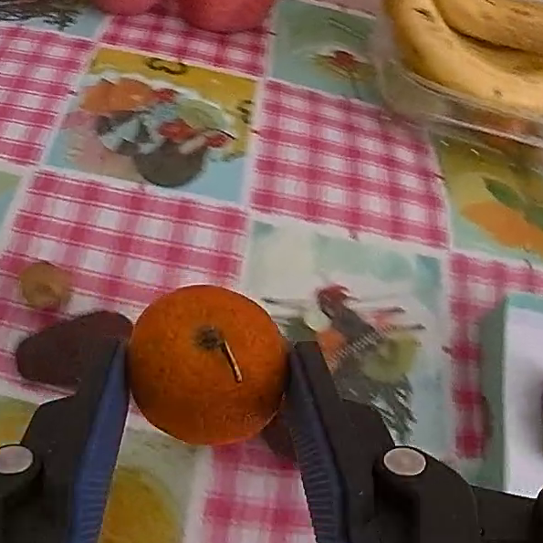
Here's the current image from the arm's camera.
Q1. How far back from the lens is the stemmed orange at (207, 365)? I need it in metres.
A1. 0.103

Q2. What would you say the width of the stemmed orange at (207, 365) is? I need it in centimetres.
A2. 3.2

